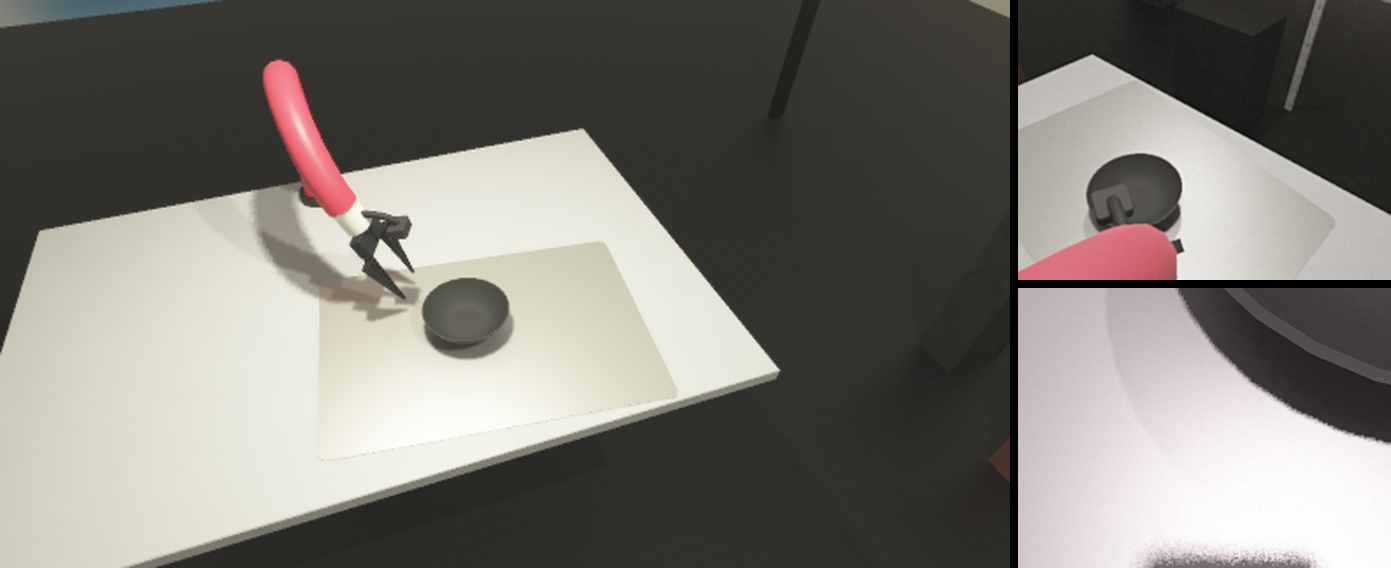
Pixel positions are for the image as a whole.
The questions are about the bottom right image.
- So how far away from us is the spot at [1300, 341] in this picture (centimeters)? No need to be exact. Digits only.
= 14
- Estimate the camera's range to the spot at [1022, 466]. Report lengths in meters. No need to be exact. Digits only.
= 0.19
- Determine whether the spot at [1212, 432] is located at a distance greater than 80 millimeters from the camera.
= Yep
